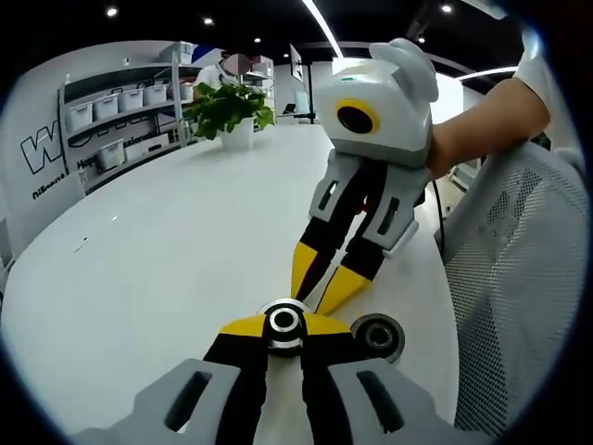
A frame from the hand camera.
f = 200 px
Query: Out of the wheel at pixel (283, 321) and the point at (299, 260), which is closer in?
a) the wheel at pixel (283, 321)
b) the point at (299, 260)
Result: a
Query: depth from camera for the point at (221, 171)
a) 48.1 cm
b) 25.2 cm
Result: a
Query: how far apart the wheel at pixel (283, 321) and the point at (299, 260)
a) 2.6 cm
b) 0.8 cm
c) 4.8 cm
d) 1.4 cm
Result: c
